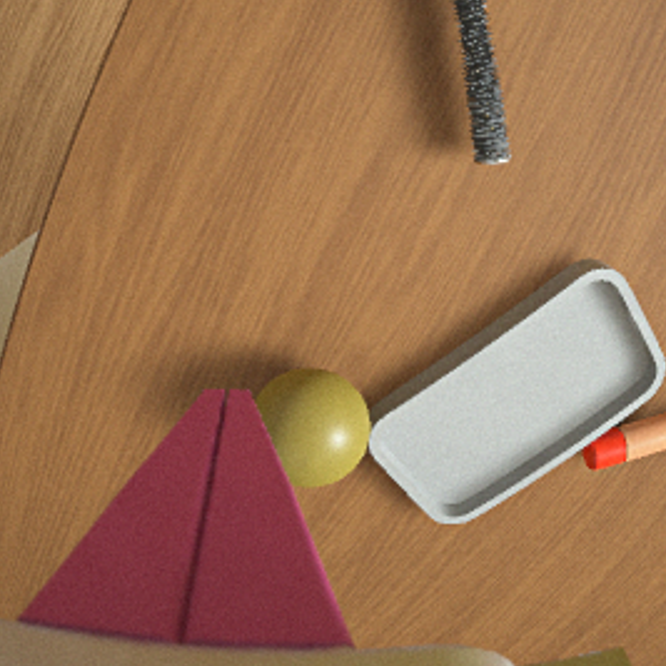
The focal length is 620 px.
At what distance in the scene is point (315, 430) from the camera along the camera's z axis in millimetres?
185

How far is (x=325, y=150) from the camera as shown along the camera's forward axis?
185 mm

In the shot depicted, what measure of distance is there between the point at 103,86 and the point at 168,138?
2.7 centimetres

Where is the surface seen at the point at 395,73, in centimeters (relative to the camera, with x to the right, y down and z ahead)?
(2.0, -7.8, 17.6)

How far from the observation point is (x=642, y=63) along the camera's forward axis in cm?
17.7

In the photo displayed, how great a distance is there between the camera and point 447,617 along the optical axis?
0.930 ft

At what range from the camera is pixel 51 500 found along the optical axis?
9.50 inches

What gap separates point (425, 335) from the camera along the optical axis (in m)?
0.215

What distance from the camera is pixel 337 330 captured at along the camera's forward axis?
0.212m

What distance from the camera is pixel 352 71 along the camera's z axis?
0.573ft

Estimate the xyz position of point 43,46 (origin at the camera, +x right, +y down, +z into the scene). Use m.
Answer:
(-0.537, -0.521, 0.966)

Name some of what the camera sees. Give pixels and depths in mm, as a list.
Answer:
- bolt (475, 36): 158 mm
- tray (520, 395): 224 mm
- ball (315, 425): 185 mm
